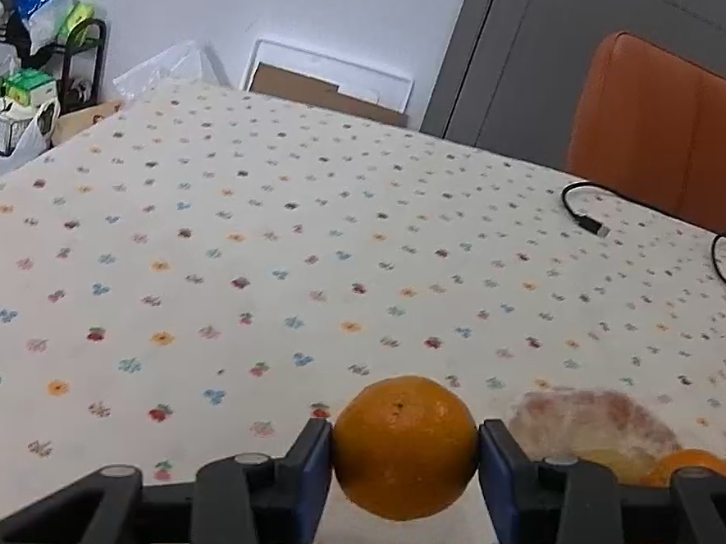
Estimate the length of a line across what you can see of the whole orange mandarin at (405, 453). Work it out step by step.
Physical size ≈ 3.5 cm
Edges: (405, 376), (405, 521)
Apparent size = 521 − 376 = 145 px
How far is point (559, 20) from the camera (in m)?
1.548
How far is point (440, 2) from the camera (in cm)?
154.2
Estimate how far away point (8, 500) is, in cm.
13.8
